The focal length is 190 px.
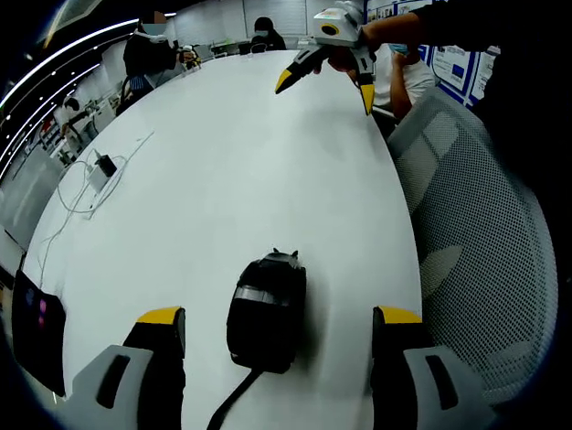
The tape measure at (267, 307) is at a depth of 94 millimeters.
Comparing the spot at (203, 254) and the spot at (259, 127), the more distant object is the spot at (259, 127).
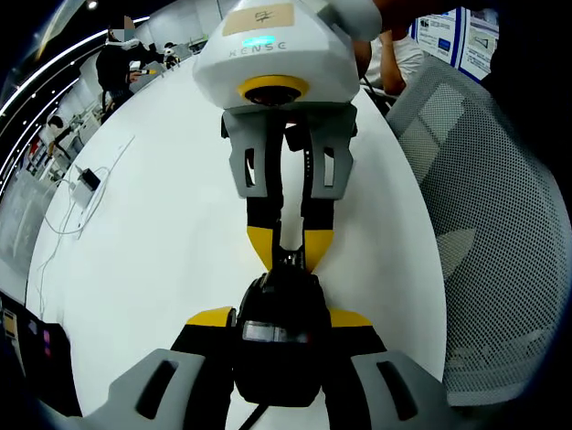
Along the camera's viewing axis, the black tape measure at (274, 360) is 65 millimeters out.
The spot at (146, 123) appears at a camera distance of 400 millimeters.
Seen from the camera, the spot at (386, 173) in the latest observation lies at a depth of 221 millimeters.
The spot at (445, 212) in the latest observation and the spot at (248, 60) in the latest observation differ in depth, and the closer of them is the spot at (248, 60) in the latest observation.
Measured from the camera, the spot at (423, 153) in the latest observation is 225 millimeters away.
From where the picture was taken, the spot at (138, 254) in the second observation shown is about 190 millimeters away.
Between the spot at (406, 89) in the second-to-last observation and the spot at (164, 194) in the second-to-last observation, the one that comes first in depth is the spot at (164, 194) in the second-to-last observation.
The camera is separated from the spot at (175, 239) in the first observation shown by 223 millimeters.
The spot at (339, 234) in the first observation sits 221 millimeters from the camera.
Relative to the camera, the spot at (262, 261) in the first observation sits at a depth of 121 millimeters.
